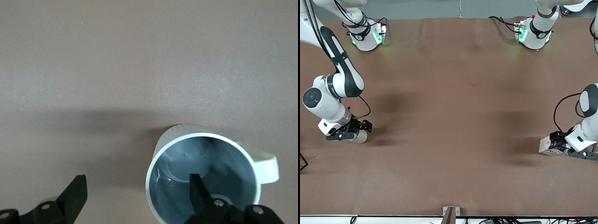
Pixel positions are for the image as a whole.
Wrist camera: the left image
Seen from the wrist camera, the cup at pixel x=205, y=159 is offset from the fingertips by 0.078 m to the right.
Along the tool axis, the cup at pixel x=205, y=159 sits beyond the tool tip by 0.052 m.
